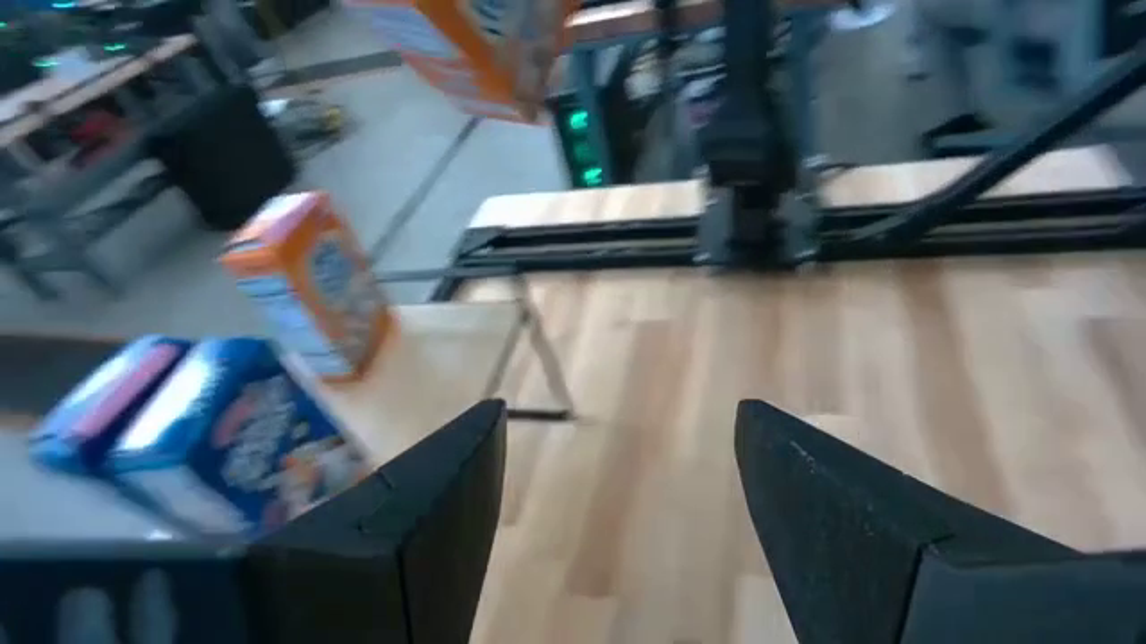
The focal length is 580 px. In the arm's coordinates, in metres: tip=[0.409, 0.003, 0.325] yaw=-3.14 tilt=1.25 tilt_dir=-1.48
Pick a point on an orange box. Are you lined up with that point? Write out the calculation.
Orange box: at (296, 262)
Spot straight below the gripper: below the image
Offset right in the image ~ -0.211 m
Offset up in the image ~ 0.235 m
Image right, in the arm's axes = (cos(yaw), sin(yaw)) = (cos(-3.14), sin(-3.14)) = (-1.000, -0.002)
Image up, in the arm's axes = (-sin(yaw), cos(yaw)) = (0.002, -1.000)
Move = offset right * image right + offset up * image up = -0.211 * (-1.000, -0.002) + 0.235 * (0.002, -1.000) = (0.211, -0.235) m
New position = tip + move = (0.409, 0.003) + (0.211, -0.235) = (0.620, -0.232) m
Distance to move = sqrt(0.211**2 + (-0.235)**2) = 0.316 m
Lined up (within 0.02 m)? 0.316 >= 0.02, so no
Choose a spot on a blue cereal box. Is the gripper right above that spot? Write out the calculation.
Blue cereal box: at (233, 449)
Spot straight below the gripper: below the image
Offset right in the image ~ -0.187 m
Offset up in the image ~ 0.089 m
Image right, in the arm's axes = (cos(yaw), sin(yaw)) = (cos(-3.14), sin(-3.14)) = (-1.000, -0.002)
Image up, in the arm's axes = (-sin(yaw), cos(yaw)) = (0.002, -1.000)
Move = offset right * image right + offset up * image up = -0.187 * (-1.000, -0.002) + 0.089 * (0.002, -1.000) = (0.187, -0.089) m
New position = tip + move = (0.409, 0.003) + (0.187, -0.089) = (0.596, -0.086) m
Distance to move = sqrt(0.187**2 + (-0.089)**2) = 0.207 m
Lined up (within 0.02 m)? 0.207 >= 0.02, so no
